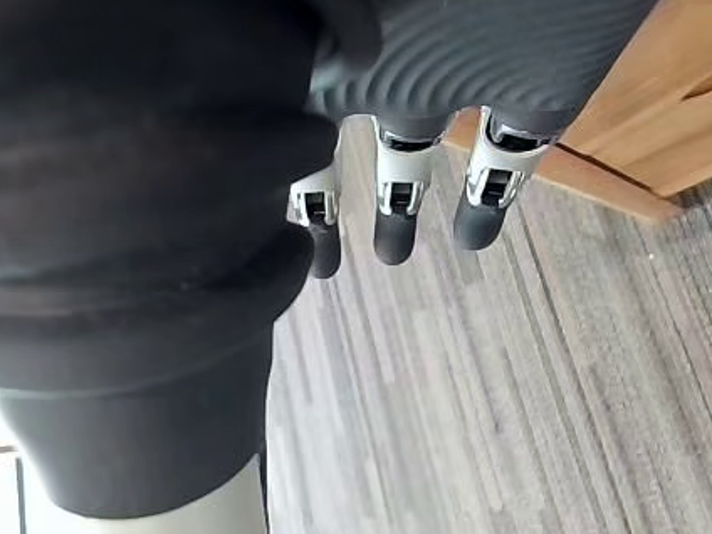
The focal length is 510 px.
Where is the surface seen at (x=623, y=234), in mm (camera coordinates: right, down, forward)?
(311, -37, 609)

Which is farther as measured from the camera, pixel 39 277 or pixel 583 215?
pixel 583 215

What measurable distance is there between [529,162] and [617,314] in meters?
0.55

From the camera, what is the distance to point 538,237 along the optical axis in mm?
685

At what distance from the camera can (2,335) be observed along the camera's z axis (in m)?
0.05

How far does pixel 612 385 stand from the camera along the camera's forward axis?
613 mm

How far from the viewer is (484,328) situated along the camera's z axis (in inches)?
28.92

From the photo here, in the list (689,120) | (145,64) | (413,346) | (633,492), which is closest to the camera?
(145,64)

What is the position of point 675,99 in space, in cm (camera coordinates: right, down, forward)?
(23.5, -12.3, 39.0)

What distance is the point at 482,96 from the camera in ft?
0.30

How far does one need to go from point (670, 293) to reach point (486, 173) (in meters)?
0.53

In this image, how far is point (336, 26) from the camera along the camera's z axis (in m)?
0.06

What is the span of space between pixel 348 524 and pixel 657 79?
0.84 m

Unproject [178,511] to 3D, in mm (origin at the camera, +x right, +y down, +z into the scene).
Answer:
(-21, 29, 58)

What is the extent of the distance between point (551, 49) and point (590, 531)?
69.9 cm

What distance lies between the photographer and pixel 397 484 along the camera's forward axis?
0.84 m

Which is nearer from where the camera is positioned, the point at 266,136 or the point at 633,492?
the point at 266,136

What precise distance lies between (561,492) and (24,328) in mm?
727

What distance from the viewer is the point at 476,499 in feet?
2.42

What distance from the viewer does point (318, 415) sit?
0.97 meters

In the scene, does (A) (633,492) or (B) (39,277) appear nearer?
(B) (39,277)

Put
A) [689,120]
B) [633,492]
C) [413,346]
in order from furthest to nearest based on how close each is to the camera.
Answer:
[413,346] → [633,492] → [689,120]

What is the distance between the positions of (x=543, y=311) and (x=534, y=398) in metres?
0.12
